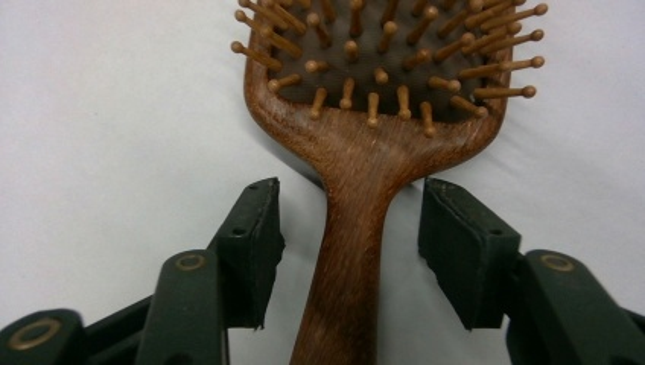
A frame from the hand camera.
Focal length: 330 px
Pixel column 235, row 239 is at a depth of 6.8cm.
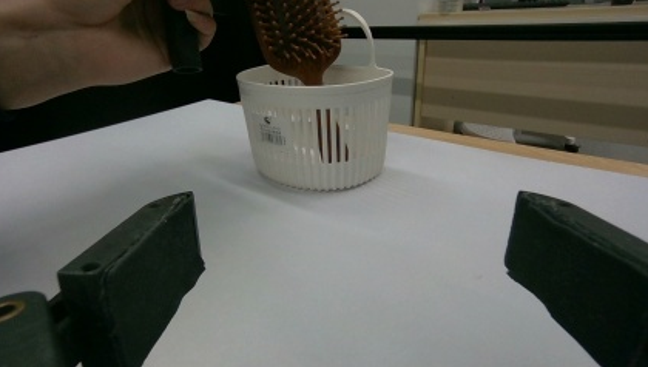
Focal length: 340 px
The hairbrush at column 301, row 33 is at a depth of 32.0cm.
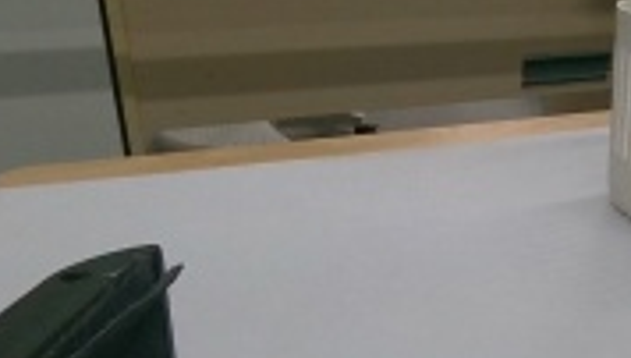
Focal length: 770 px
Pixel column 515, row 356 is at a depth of 26.4cm.
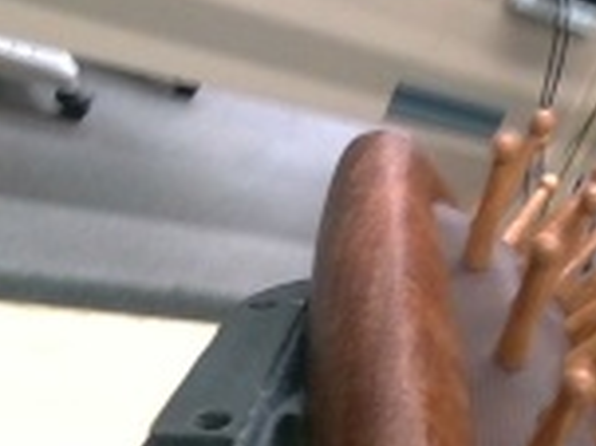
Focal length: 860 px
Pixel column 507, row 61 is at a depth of 139.3cm.
